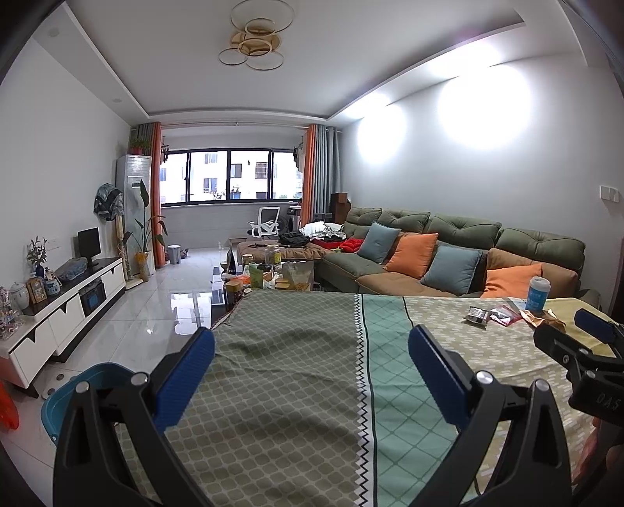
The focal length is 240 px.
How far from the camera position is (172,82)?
5.534 feet

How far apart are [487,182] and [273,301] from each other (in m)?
1.897

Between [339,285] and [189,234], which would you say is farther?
[189,234]

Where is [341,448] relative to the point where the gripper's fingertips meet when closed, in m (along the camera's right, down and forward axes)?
(0.023, 0.117, 0.018)

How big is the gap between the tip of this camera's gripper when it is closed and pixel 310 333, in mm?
195

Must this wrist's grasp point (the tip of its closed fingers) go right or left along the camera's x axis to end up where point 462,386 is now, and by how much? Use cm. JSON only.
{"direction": "right", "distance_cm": 4.8}

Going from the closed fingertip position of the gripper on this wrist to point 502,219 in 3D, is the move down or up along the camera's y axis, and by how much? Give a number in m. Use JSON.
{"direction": "up", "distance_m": 0.331}

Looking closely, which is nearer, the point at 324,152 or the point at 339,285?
the point at 339,285

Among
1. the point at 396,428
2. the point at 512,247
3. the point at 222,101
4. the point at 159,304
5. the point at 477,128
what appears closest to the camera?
the point at 396,428

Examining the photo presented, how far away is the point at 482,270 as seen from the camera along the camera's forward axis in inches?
50.51

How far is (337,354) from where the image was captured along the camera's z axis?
0.278m

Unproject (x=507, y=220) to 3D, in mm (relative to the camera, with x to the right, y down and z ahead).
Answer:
(1414, -286, 1307)

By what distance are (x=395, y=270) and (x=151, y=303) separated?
2244mm

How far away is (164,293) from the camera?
2170 millimetres

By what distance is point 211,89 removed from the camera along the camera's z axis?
6.805ft

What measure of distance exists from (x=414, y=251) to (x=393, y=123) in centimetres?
175.3

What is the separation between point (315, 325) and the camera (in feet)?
1.115

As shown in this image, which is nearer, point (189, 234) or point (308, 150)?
point (308, 150)

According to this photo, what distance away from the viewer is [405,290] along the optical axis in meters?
1.445

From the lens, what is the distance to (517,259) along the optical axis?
41.84 inches

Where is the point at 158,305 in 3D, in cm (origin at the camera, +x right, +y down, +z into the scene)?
(-144.6, 42.8, 188.4)

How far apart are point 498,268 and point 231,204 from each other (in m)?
4.318

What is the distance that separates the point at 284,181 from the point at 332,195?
4.919 ft

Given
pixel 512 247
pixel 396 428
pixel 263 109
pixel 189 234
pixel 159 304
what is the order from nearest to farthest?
pixel 396 428 → pixel 512 247 → pixel 159 304 → pixel 263 109 → pixel 189 234

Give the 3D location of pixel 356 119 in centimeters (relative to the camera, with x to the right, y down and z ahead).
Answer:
(65.4, -212.2, 316.8)

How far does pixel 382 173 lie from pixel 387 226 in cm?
86.8

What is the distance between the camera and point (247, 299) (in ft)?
1.425
